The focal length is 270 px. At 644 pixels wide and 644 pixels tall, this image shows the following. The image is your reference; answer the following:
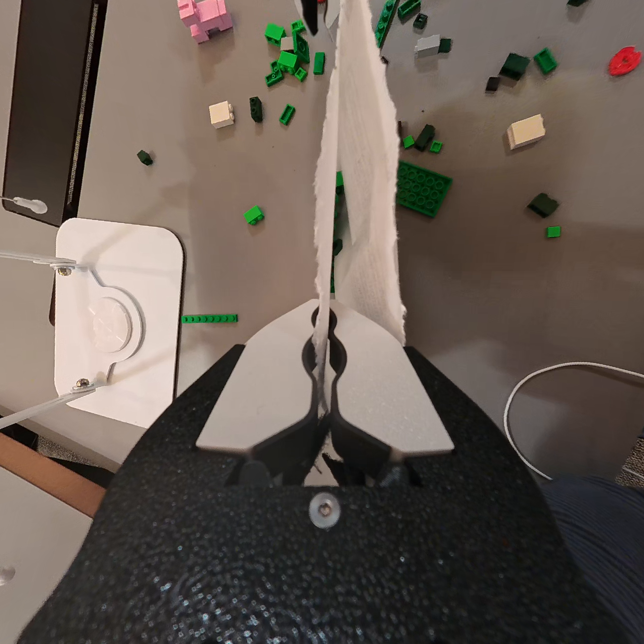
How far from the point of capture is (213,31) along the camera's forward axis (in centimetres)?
25.5

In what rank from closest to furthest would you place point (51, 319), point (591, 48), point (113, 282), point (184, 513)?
1. point (184, 513)
2. point (591, 48)
3. point (113, 282)
4. point (51, 319)

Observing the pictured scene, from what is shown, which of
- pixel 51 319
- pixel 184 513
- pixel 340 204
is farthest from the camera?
pixel 51 319

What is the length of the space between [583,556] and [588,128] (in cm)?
27.9

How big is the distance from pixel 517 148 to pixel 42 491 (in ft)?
1.875

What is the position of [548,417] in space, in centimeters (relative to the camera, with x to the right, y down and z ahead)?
(19.0, 8.0, 22.7)

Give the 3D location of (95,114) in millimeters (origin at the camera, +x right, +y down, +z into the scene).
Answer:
(-244, -223, 291)

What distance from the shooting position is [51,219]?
0.317m

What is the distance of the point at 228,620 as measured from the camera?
0.038 m

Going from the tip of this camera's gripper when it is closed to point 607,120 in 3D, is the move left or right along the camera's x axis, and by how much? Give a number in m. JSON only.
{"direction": "right", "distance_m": 0.210}

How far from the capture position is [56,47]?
11.50 inches

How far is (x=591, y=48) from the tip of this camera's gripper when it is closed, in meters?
0.277

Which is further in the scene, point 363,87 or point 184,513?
point 363,87

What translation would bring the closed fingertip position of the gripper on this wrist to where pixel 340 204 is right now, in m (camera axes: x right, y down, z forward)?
(0.011, -0.067, 0.032)

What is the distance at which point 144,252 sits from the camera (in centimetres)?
29.2

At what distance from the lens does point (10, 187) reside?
1.066 ft

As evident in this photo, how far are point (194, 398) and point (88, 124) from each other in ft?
1.310

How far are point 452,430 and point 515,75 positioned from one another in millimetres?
279

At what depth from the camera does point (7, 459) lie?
0.319 m

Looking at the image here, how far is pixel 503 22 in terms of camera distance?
0.207 meters

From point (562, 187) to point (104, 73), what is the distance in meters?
0.449

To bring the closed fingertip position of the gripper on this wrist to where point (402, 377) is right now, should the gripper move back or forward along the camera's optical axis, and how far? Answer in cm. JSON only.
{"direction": "back", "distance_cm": 6.1}

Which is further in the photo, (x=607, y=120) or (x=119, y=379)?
(x=119, y=379)

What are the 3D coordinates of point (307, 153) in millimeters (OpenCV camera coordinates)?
(-14, -155, 249)

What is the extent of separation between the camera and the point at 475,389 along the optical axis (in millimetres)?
237

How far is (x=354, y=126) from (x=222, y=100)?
0.237 m

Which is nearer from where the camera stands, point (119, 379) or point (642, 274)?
point (642, 274)
